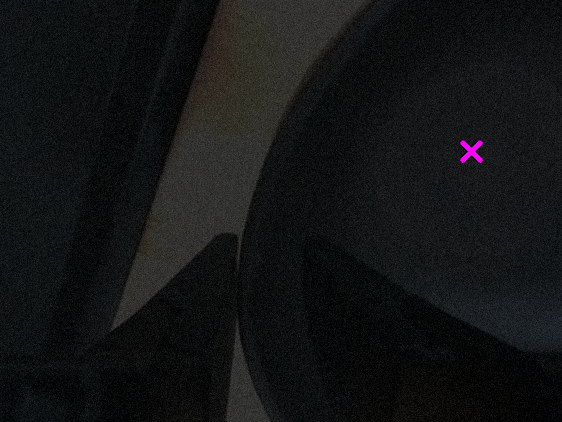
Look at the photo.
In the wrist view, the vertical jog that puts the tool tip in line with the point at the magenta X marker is 0.6 inches up.
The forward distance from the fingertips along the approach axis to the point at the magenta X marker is 1.6 inches.
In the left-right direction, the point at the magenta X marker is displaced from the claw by 2.4 inches to the right.
